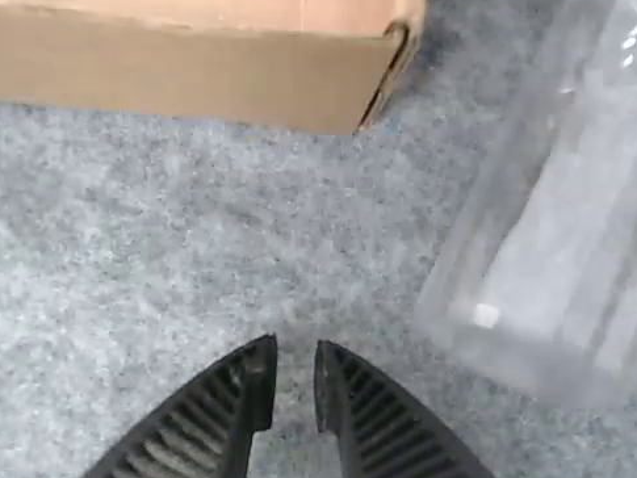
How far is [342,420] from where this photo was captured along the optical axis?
4.12 inches

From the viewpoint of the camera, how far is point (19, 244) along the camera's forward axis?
0.140 metres

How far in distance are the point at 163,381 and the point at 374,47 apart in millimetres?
87

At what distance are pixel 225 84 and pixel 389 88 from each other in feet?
0.111

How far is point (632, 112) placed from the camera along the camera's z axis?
14.9 centimetres

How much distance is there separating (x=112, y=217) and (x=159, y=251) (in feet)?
0.045

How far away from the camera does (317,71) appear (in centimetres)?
11.5

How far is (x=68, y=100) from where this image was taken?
0.139 m

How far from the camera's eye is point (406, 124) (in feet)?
0.483

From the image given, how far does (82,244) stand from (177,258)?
2.2 cm

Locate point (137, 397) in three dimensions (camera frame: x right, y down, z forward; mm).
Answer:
(-41, 36, 136)

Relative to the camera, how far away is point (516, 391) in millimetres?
141

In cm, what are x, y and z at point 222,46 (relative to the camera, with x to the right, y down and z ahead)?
(-1.7, -3.5, 10.9)

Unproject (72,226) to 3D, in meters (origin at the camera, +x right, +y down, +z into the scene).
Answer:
(-0.057, -0.003, 0.141)

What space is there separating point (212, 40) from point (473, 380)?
0.095 meters

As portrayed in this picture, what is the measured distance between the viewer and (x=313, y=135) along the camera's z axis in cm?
14.6

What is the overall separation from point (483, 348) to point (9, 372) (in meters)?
0.110

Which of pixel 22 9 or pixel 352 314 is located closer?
pixel 22 9

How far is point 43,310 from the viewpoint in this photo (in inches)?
5.43

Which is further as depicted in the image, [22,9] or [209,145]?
[209,145]
